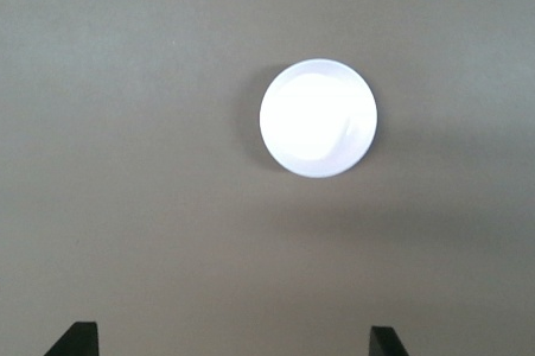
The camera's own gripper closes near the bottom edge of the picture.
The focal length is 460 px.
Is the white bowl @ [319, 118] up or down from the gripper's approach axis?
In the end effector's frame, pointing straight at the white bowl @ [319, 118] requires the gripper to move up.
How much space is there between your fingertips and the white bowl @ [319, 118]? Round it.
Measured at the fingertips, my distance to the white bowl @ [319, 118] is 0.37 m.
